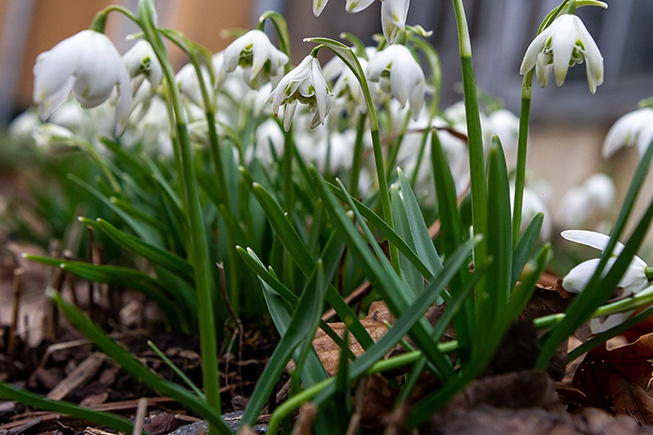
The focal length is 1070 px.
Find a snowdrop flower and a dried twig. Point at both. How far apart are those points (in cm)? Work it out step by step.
Snowdrop flower: pixel (82, 76), depth ≈ 26.6 cm
Dried twig: pixel (14, 318), depth ≈ 36.3 cm
Offset in the image plane ≈ 8.9 cm
Depth offset = 36.3 - 26.6 = 9.7 cm
Straight-line distance = √(offset in the image plane² + depth offset²) = √(8.9² + 9.7²) = 13.2 cm
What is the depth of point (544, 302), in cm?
27.3
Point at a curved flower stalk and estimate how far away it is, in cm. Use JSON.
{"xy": [558, 58], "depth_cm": 26.2}
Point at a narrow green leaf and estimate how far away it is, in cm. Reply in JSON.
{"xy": [620, 224], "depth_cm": 24.1}
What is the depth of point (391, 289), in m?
0.246
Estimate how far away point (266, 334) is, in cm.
35.4
